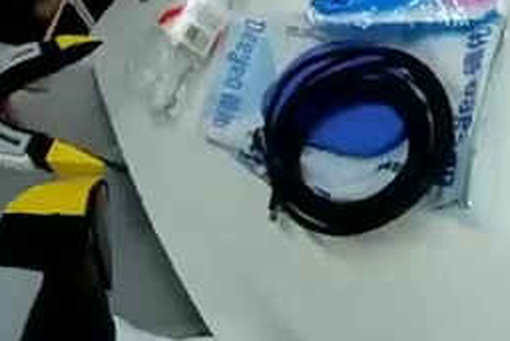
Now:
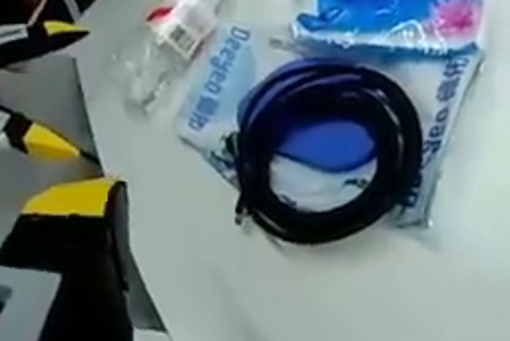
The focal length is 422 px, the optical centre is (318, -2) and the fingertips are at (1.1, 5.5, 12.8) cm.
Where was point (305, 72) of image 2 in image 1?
[326, 58]
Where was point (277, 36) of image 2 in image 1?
[293, 24]
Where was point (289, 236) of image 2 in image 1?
[327, 228]
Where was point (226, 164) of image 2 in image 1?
[255, 161]
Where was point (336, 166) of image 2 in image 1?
[368, 151]
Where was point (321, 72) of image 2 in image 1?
[342, 57]
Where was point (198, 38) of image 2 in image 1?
[213, 35]
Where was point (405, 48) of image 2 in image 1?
[425, 23]
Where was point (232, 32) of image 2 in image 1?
[246, 25]
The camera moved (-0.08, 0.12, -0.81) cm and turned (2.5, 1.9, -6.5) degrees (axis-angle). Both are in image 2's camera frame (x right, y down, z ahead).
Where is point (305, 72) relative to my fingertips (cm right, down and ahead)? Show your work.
Same point in image 1: (326, 58)
Lens distortion: small
Without the rotation = (326, 58) rotated by (-2.5, -1.9, 6.5) degrees = (304, 77)
Shift in y = 77 - 72 = 5 px, too small to triangulate
Depth by eye: about 26.9 cm
Right of the camera = (x - centre x) * depth / focal length = (305 - 318) * 26.9 / 422 = -0.8 cm
Down from the camera = (y - centre y) * depth / focal length = (72 - (-2)) * 26.9 / 422 = 4.7 cm
Offset = (right, down, depth) - fingertips = (-0.8, 4.7, 26.9) - (1.1, 5.5, 12.8) = (-1.9, -0.8, 14.1) cm
Would the fingertips close on that exact spot? no
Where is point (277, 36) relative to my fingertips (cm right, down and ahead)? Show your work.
Same point in image 1: (293, 24)
Lens distortion: small
Without the rotation = (293, 24) rotated by (-2.5, -1.9, 6.5) degrees = (275, 39)
Shift in y = 39 - 36 = 3 px, too small to triangulate
Depth by eye: about 32.3 cm
Right of the camera = (x - centre x) * depth / focal length = (277 - 318) * 32.3 / 422 = -3.1 cm
Down from the camera = (y - centre y) * depth / focal length = (36 - (-2)) * 32.3 / 422 = 2.9 cm
Offset = (right, down, depth) - fingertips = (-3.1, 2.9, 32.3) - (1.1, 5.5, 12.8) = (-4.2, -2.6, 19.5) cm
Would the fingertips close on that exact spot? no
